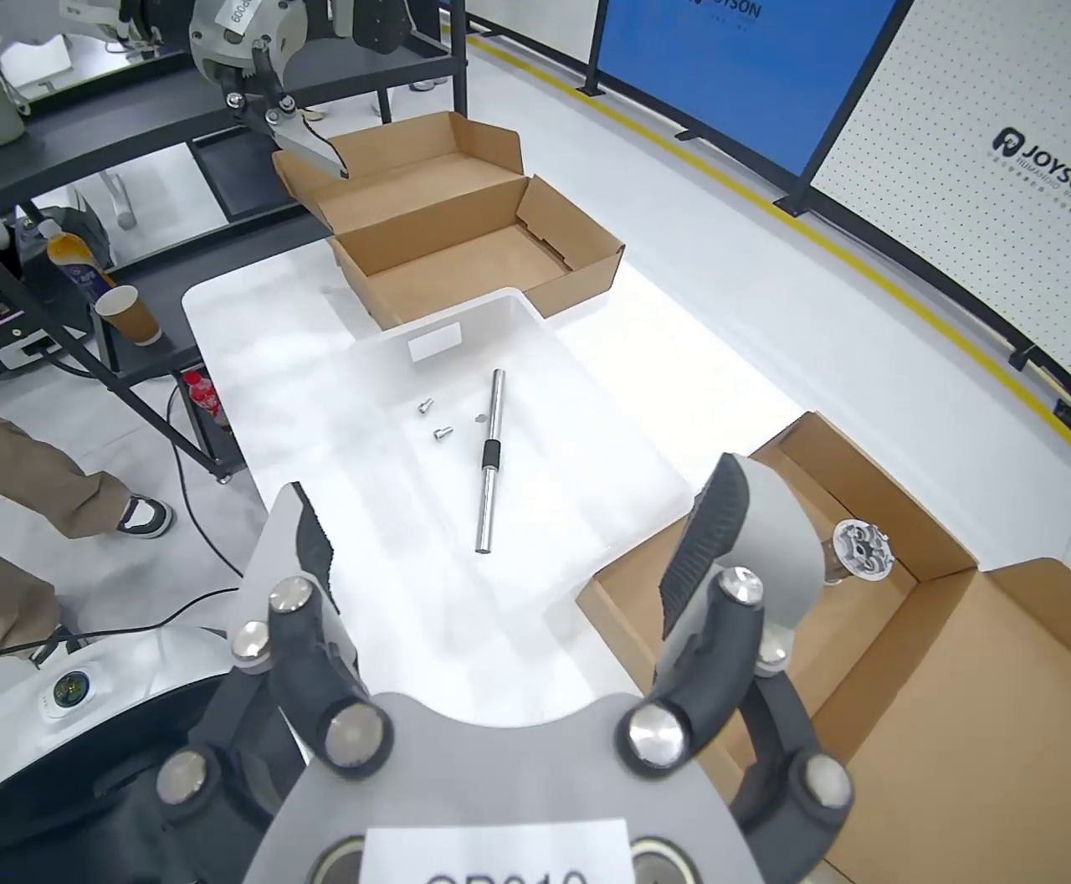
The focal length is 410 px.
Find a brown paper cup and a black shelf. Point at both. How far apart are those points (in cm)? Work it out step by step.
Brown paper cup: pixel (130, 313), depth: about 67.9 cm
Black shelf: pixel (160, 356), depth: about 72.1 cm
Offset across the image: about 7.5 cm
Depth offset = 72.1 - 67.9 = 4.2 cm
Total distance = sqrt(offset across the image^2 + depth offset^2) = sqrt(7.5^2 + 4.2^2) = 8.6 cm
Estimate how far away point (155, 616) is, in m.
0.876
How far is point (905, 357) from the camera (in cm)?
128.6
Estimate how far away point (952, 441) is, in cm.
113.6
